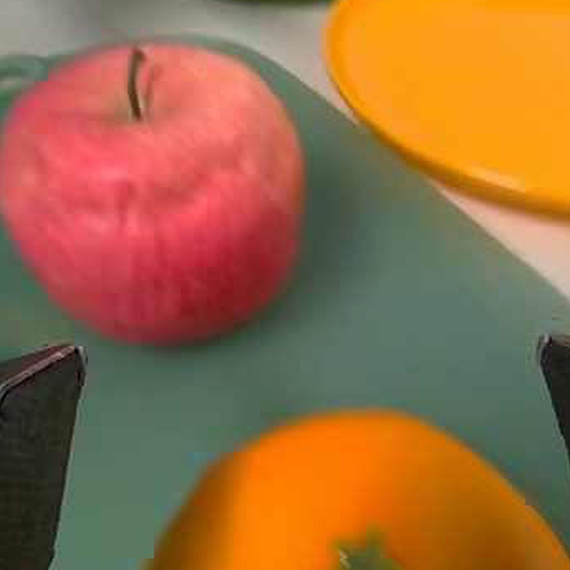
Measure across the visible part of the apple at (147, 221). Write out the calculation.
True size ≈ 7.8 cm
Edge pixels: (147, 43), (147, 343)
Apparent size = 343 - 43 = 300 px
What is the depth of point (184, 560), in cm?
10.4
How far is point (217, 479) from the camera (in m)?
0.112
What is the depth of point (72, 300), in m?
0.158
